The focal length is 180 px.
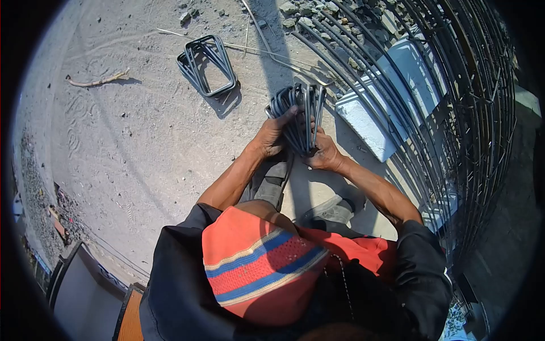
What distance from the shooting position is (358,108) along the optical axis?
1.117 ft

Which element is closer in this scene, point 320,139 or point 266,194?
point 320,139

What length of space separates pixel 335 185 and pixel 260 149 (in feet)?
0.97

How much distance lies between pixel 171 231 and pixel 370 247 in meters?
0.38

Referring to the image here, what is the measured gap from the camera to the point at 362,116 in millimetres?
351

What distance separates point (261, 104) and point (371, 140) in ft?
0.94

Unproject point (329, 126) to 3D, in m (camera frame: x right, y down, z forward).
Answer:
(0.132, -0.113, 0.440)

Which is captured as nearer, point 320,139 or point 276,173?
point 320,139

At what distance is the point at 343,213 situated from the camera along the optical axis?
1.625 feet

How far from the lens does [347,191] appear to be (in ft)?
1.71

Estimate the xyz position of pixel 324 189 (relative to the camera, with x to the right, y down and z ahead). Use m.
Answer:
(0.145, 0.066, 0.542)

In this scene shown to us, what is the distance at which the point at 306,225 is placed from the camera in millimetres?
583

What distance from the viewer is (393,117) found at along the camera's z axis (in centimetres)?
34.7

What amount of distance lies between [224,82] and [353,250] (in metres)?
0.48

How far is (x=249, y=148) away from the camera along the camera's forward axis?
0.34m

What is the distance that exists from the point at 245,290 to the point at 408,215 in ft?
1.10

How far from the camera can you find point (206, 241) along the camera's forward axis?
0.502 ft

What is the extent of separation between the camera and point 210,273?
112mm

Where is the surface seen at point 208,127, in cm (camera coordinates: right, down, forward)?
(-18.4, -10.7, 42.4)

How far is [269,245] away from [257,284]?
30 millimetres
